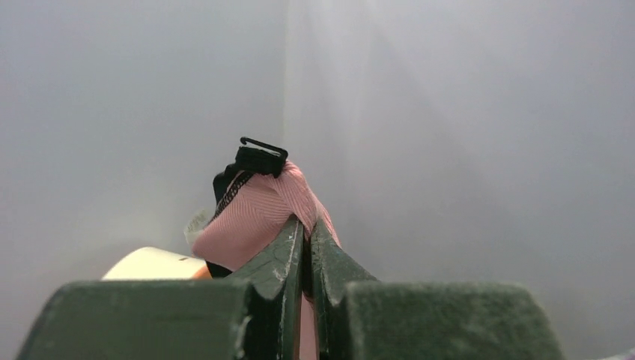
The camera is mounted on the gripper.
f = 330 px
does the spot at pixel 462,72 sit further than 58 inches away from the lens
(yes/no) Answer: no
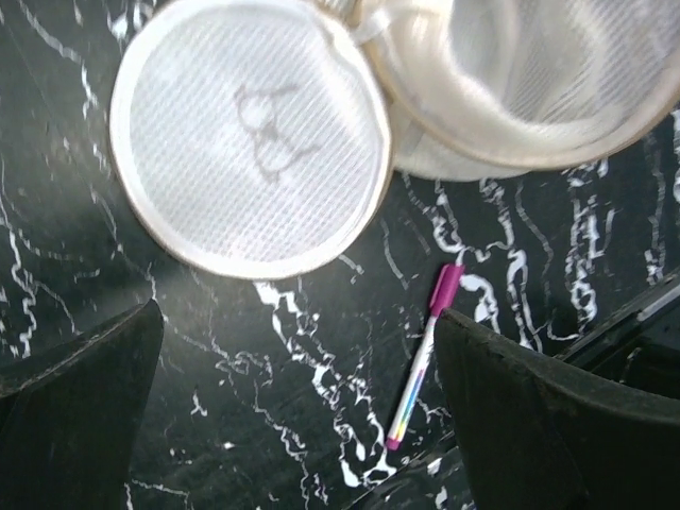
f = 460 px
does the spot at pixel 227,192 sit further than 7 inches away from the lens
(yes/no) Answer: yes
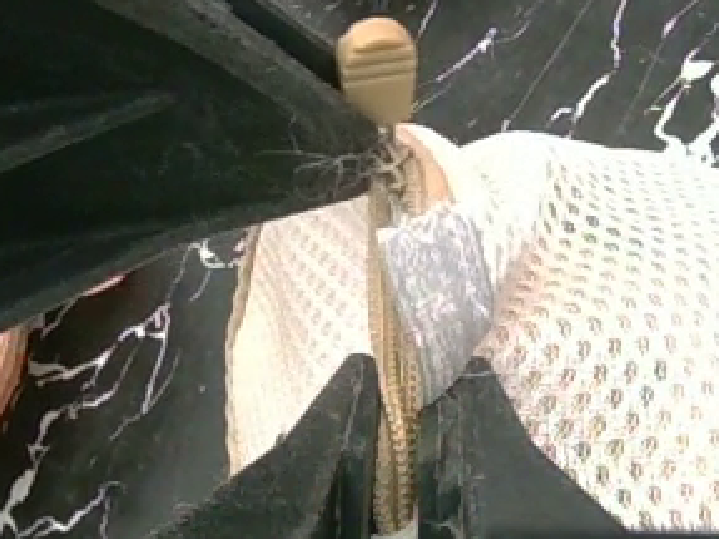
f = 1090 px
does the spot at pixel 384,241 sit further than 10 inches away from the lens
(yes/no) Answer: no
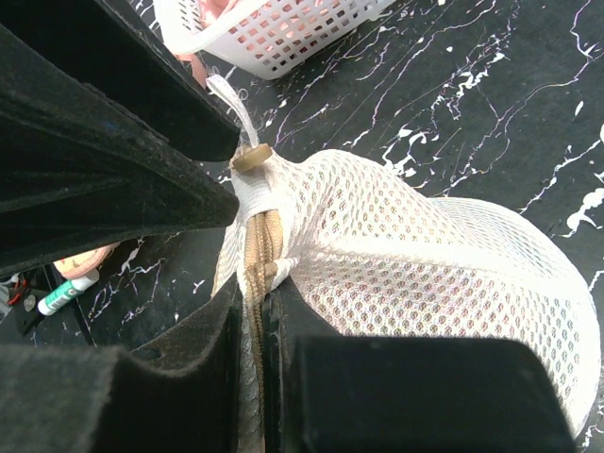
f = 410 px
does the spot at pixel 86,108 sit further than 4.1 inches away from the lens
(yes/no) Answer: no
